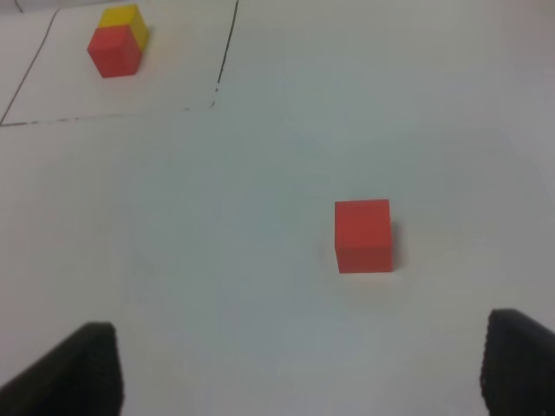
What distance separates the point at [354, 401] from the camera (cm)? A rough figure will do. 34 cm
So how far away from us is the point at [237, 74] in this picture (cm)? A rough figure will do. 56 cm
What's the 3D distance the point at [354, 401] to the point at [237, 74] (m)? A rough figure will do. 0.36 m
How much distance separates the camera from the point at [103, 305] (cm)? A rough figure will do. 41 cm
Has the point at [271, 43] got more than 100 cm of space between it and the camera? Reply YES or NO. NO
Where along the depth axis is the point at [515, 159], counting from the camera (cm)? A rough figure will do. 43 cm
